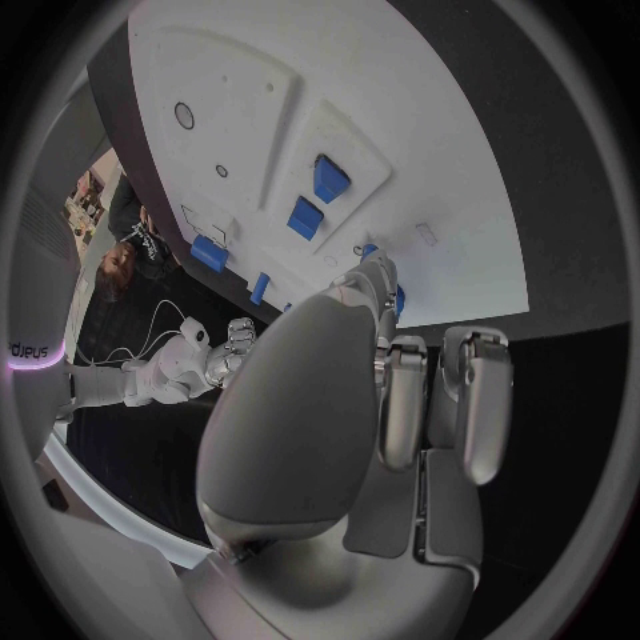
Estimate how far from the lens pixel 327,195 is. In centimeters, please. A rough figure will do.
9 centimeters, roughly.
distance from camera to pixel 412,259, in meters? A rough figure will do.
About 0.14 meters from the camera.
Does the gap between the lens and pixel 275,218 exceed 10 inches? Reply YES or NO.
NO
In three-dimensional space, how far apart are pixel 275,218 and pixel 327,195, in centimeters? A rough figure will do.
Straight line: 8 centimeters.
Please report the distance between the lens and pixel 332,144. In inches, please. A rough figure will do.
Somewhere near 3 inches.
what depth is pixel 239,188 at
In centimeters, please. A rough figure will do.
About 14 centimeters from the camera.
